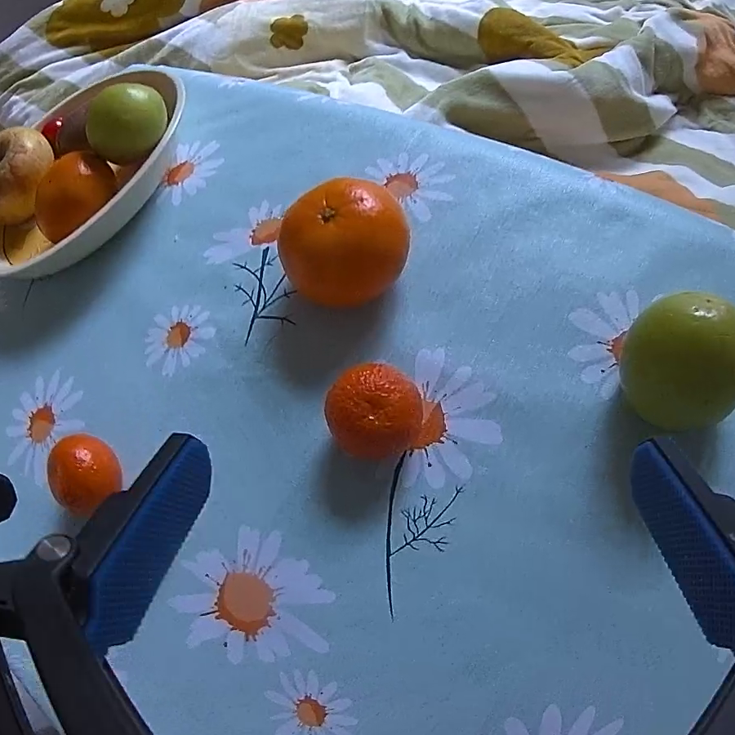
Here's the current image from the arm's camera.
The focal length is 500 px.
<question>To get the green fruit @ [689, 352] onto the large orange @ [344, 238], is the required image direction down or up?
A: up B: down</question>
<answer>A</answer>
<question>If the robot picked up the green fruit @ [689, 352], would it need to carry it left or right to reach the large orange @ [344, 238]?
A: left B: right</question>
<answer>A</answer>
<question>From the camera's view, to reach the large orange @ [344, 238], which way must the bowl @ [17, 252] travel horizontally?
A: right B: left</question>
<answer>A</answer>
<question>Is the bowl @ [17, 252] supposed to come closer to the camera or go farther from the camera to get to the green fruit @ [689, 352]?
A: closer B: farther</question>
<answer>A</answer>
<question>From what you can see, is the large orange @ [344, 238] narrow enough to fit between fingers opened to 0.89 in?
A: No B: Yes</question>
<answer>A</answer>
